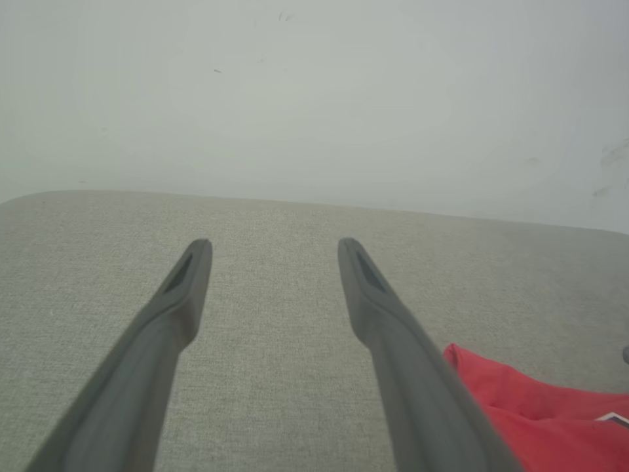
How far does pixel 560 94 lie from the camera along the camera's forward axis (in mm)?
630

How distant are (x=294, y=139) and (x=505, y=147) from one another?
430 millimetres

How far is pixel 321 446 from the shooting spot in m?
0.20

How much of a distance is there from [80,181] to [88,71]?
0.22m

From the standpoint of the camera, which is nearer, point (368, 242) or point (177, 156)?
point (368, 242)

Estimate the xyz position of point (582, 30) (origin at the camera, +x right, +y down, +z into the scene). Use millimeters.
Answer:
(481, -368, 576)

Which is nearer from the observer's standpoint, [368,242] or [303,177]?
[368,242]

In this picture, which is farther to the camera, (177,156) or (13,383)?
(177,156)

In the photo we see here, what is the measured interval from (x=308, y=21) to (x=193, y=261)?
1.839ft

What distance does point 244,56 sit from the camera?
53.0cm

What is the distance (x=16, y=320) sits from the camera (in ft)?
0.77

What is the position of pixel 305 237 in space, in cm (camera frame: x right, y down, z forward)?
(-1.2, 0.1, 40.0)

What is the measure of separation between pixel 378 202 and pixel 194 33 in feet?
1.55

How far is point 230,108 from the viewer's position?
571 mm

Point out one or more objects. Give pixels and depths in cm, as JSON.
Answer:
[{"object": "garment", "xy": [557, 419], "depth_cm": 20.8}]

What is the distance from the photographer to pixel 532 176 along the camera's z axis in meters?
0.71

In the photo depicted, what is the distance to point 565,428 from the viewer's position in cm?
20.0

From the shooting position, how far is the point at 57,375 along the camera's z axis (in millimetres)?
204
